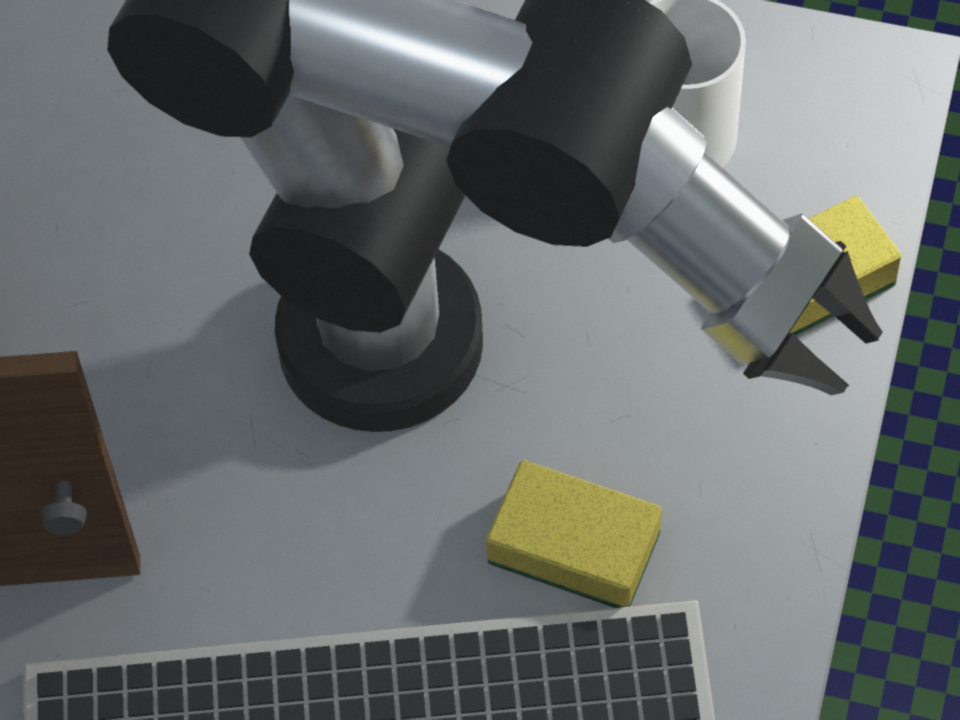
What's the actual width across the sponge at pixel (573,535), in m? Just the number.
Answer: 0.07
How big is the sponge at pixel (573,535) along its longest side, in m? Just the number.
Answer: 0.10
What is the depth value of the sponge at pixel (573,535), in m? Just the number.
Answer: 1.76
